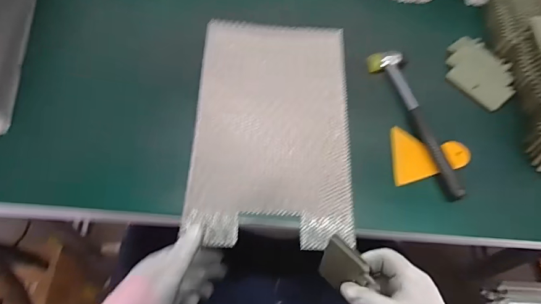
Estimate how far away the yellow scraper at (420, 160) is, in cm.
51.7
